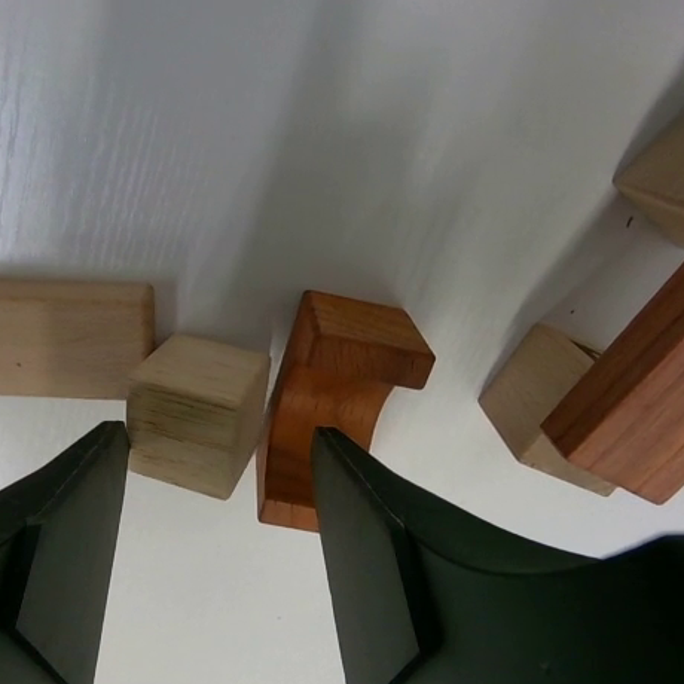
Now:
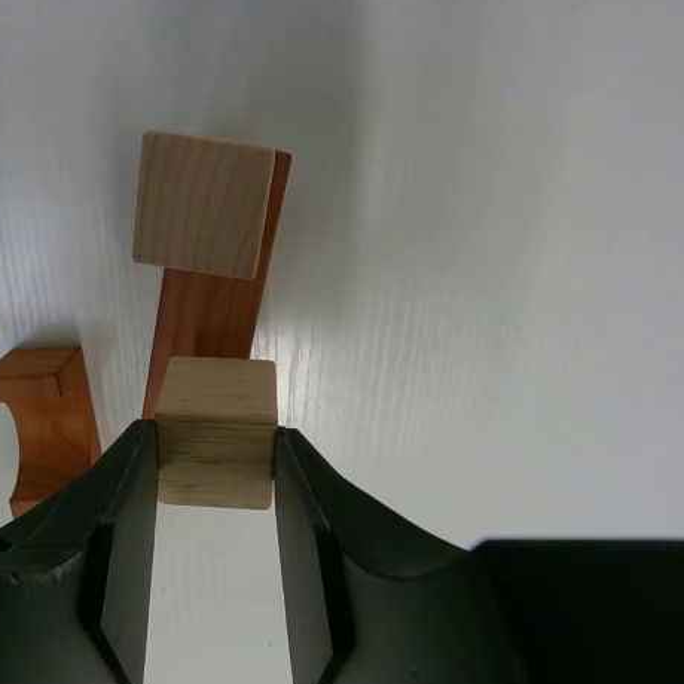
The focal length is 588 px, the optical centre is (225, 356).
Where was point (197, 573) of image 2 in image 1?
hidden
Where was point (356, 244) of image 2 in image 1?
out of view
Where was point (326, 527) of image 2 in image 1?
on the gripper
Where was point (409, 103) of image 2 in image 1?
out of view
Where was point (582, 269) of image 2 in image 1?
out of view
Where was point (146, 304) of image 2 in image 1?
[522, 280]
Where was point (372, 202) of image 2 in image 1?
out of view
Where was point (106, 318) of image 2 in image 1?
[459, 284]
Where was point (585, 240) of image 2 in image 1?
out of view
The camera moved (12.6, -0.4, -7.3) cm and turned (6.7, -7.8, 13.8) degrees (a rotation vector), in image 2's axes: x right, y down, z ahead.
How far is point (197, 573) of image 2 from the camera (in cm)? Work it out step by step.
In image 1: hidden, so can't triangulate
Depth by eye ≈ 26.4 cm
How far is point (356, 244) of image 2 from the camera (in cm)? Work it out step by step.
In image 1: out of view, so can't triangulate
Depth by eye ≈ 20.8 cm
